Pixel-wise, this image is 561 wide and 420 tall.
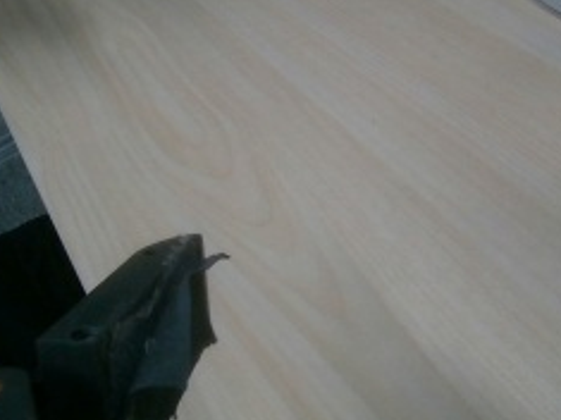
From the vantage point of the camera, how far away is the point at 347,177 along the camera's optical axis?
18.7cm

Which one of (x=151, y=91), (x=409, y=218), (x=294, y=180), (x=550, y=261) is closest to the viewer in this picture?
(x=550, y=261)

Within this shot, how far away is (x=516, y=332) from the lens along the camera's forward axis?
0.138 m

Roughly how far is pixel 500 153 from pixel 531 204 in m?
0.024

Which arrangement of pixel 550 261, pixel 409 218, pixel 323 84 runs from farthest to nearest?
pixel 323 84 > pixel 409 218 > pixel 550 261

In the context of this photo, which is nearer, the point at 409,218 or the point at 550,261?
the point at 550,261

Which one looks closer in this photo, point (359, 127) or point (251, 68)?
point (359, 127)

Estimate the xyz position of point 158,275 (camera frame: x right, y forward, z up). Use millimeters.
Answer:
(-18, 83, -10)

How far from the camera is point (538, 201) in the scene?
16.0 centimetres

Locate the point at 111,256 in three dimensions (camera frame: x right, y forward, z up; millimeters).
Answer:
(-59, 195, -17)

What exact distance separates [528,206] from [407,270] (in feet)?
0.151

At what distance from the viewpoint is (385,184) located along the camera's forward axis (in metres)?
0.181

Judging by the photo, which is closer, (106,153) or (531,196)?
(531,196)

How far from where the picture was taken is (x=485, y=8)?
0.224 meters

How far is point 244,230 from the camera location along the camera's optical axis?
186 millimetres

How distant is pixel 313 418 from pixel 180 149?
4.88 inches

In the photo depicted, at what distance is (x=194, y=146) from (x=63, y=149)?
0.201ft

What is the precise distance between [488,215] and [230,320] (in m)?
0.089

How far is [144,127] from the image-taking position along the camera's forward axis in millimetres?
233

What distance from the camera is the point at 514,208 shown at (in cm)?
16.1

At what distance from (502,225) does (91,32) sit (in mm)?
235

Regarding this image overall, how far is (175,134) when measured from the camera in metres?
0.225

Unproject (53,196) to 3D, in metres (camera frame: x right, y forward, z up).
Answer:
(-0.089, 0.222, 0.005)
